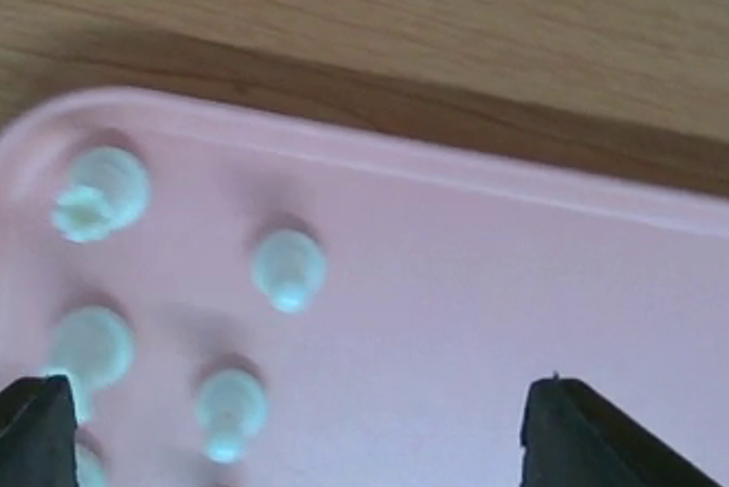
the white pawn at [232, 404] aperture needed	0.6 in.
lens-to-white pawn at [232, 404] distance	7.7 in.
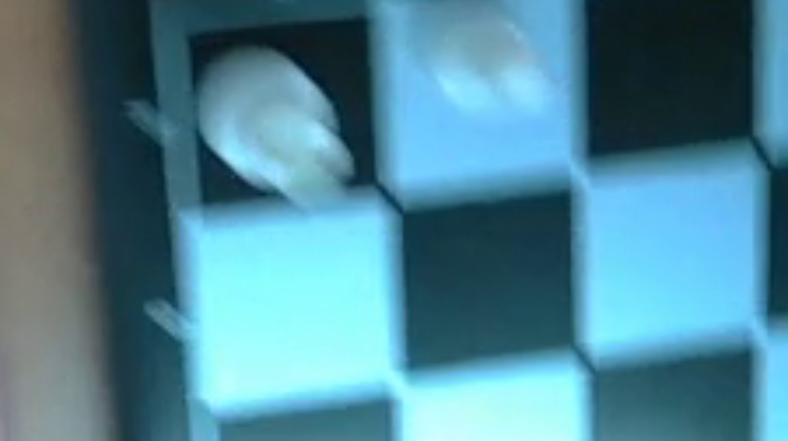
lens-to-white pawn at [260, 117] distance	8.0 in.
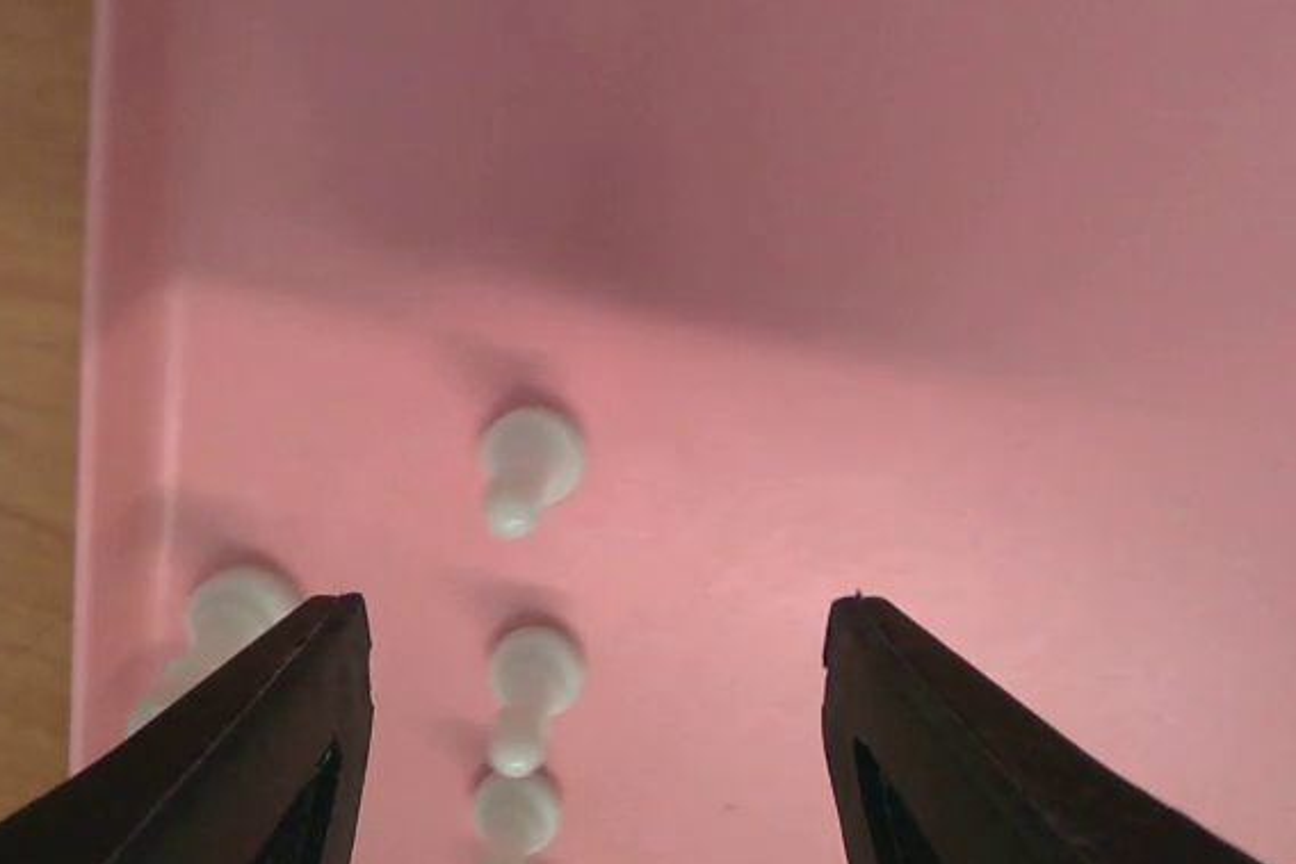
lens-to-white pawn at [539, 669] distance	5.8 in.
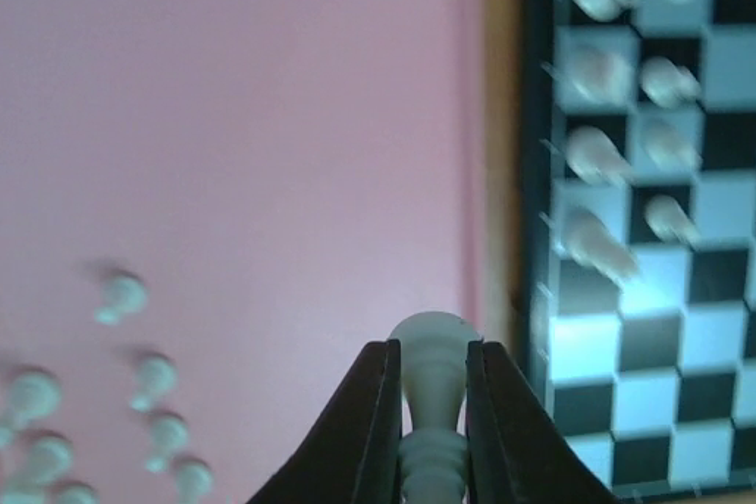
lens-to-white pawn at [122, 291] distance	9.5 in.
